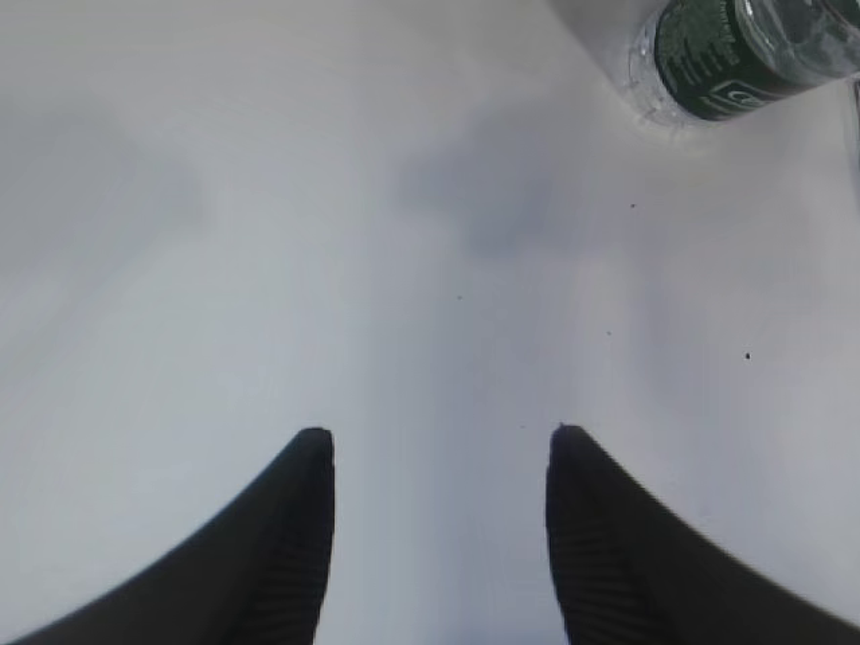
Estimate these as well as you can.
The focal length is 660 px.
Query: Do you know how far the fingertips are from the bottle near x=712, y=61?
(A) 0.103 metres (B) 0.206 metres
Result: (B)
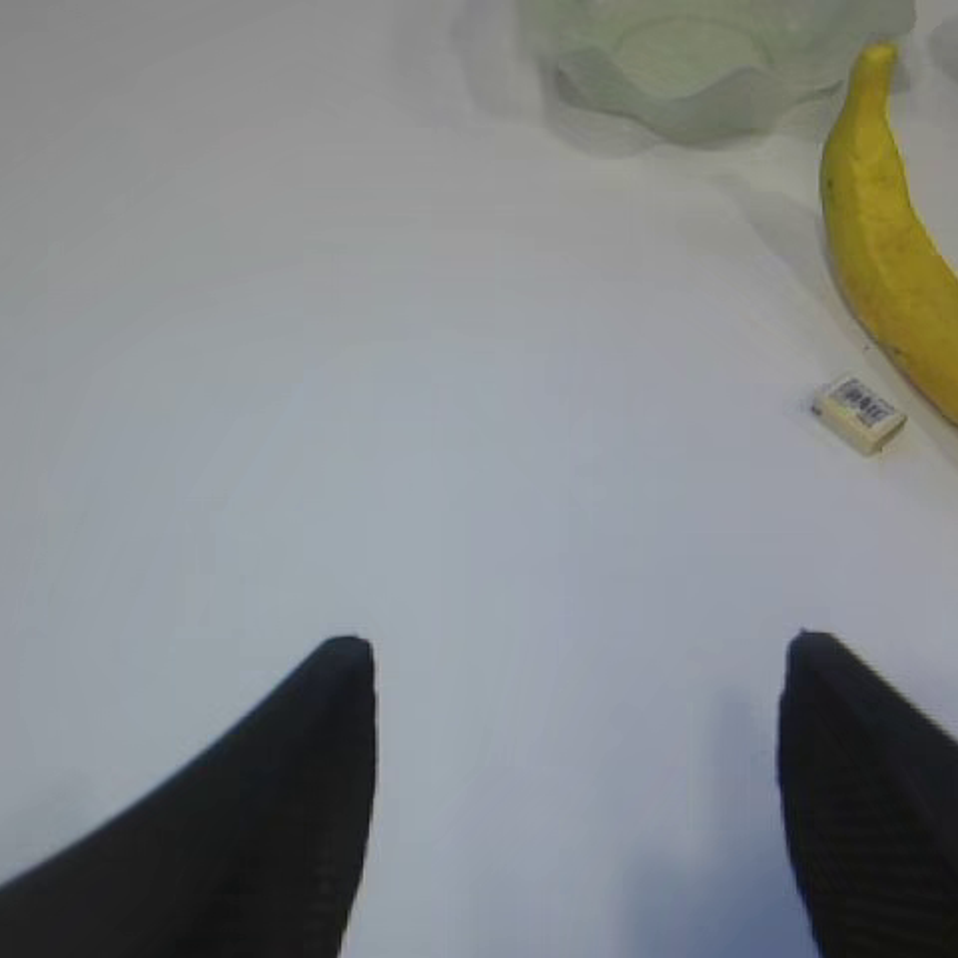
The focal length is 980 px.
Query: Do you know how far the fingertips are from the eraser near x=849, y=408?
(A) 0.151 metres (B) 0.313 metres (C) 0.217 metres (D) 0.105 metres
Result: (B)
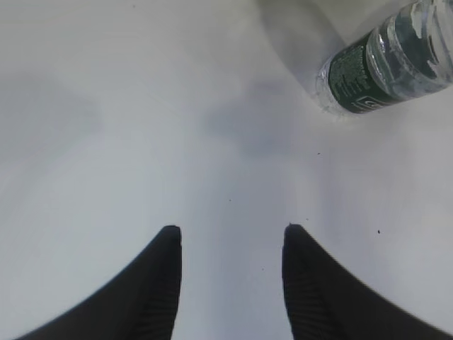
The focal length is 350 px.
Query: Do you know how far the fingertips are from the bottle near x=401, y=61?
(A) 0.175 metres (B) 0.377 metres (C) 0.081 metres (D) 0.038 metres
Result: (A)
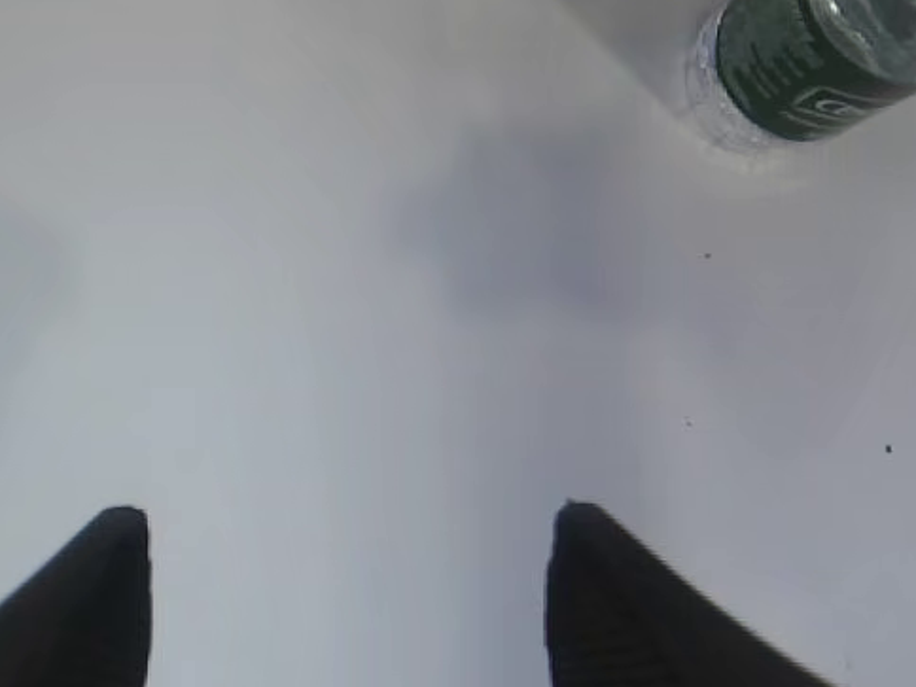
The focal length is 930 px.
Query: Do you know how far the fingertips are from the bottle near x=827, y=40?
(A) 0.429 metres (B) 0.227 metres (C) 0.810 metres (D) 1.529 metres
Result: (B)
